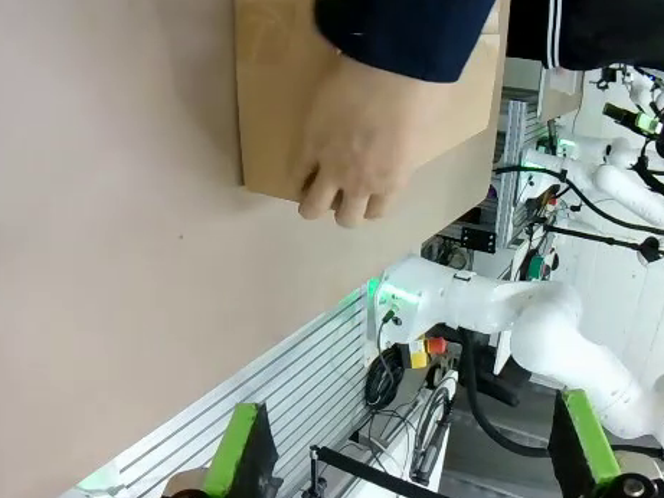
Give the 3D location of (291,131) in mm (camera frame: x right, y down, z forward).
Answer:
(-27, -78, 343)

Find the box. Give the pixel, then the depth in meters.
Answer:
[274,56], 0.325 meters

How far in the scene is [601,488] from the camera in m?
0.09

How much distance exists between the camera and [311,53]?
304 mm

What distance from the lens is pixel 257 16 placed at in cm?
32.0

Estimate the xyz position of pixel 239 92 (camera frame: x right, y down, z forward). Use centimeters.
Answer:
(-6.7, -11.2, 36.0)

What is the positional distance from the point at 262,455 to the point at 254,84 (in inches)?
10.93

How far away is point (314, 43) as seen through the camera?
300 mm

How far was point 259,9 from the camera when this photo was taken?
0.32 meters

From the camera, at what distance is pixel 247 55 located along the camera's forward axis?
0.34m

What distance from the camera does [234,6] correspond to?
0.35 metres

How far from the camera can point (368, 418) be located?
1172mm
